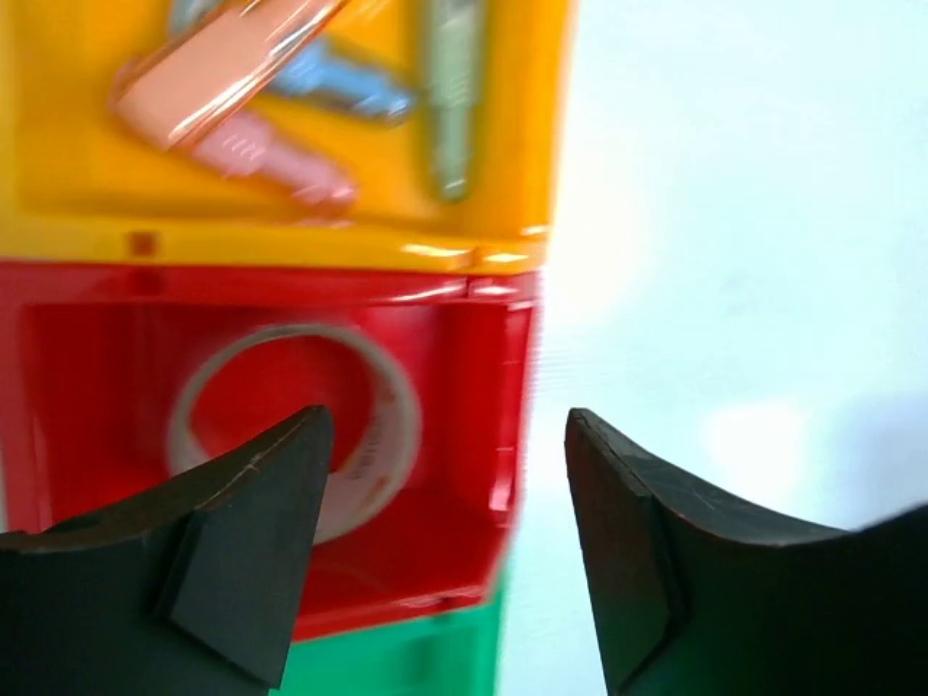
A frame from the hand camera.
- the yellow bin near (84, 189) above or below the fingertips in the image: above
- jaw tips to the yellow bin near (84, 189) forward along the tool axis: 8.0 centimetres
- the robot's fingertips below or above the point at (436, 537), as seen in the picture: above
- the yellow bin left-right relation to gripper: left
